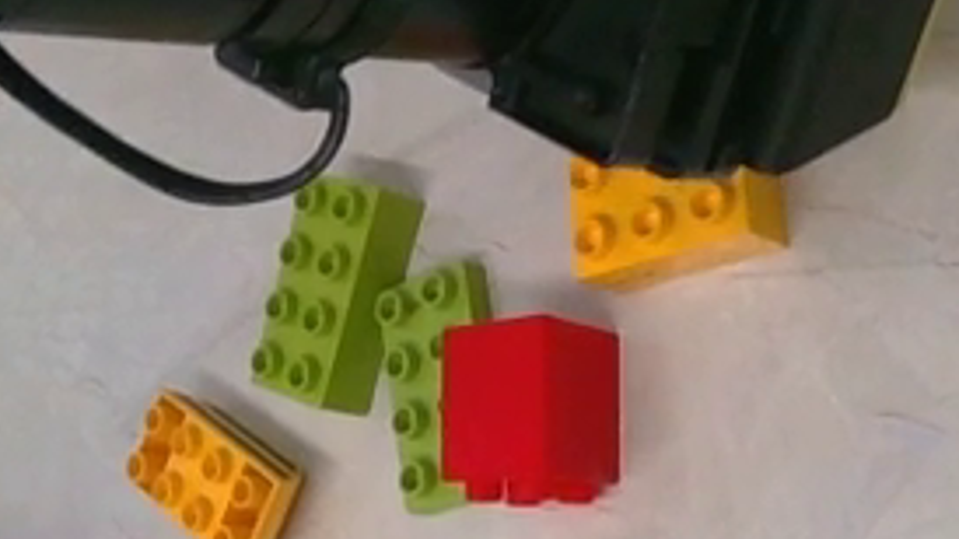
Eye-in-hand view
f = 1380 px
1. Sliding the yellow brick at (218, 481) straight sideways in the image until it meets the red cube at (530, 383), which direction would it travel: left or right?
right
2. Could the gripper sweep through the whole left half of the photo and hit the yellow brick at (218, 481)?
yes
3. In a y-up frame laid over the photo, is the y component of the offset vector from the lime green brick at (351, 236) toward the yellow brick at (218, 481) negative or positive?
negative
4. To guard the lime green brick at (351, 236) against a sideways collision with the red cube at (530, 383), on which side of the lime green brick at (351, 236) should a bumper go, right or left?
right
